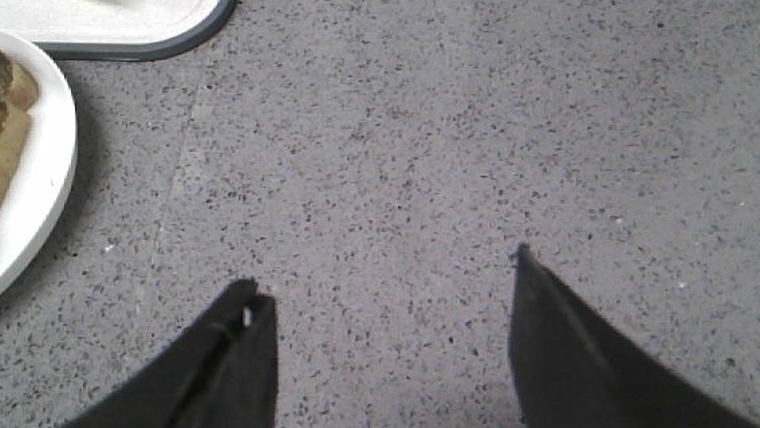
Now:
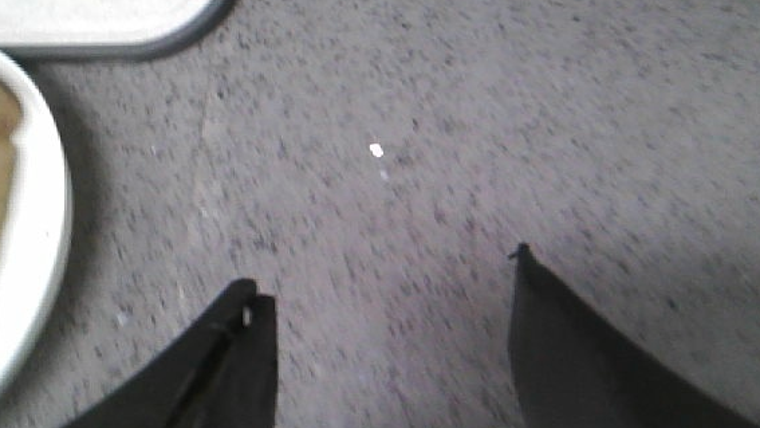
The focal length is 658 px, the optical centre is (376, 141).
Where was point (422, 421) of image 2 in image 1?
[359, 331]
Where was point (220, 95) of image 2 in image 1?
[209, 87]
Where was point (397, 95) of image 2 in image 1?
[355, 91]
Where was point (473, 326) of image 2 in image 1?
[406, 260]
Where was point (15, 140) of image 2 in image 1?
[31, 112]
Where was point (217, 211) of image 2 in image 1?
[199, 171]
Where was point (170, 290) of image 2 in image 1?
[153, 226]
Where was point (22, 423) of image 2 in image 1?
[10, 326]
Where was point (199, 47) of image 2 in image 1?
[194, 52]
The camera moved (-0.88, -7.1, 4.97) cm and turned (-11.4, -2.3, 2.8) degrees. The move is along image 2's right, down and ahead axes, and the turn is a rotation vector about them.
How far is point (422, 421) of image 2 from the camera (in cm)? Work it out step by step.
Match in image 1: (359, 331)
Lens distortion: small
Without the rotation = (359, 331) rotated by (11.4, 2.3, -2.8) degrees = (391, 195)
Parallax in y = 195 − 421 = -226 px
Pixels from centre = 195 − 141 = 54 px
Depth = (focal length × move down − pixels from centre × move ahead) ÷ parallax = (658 × (-7.1) − 54 × 4.97) ÷ (-226) = (-4671.8 − 268.38) ÷ (-226) = -4940.18 ÷ (-226) = 21.9 cm
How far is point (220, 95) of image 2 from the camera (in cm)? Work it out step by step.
Match in image 1: (209, 87)
Lens distortion: small
Without the rotation = (209, 87) rotated by (11.4, 2.3, -2.8) degrees = (226, -40)
Parallax in y = -40 − 95 = -135 px
Pixels from centre = -40 − 141 = -181 px
Depth = (focal length × move down − pixels from centre × move ahead) ÷ parallax = (658 × (-7.1) − (-181) × 4.97) ÷ (-135) = (-4671.8 − (-899.57)) ÷ (-135) = -3772.23 ÷ (-135) = 27.9 cm
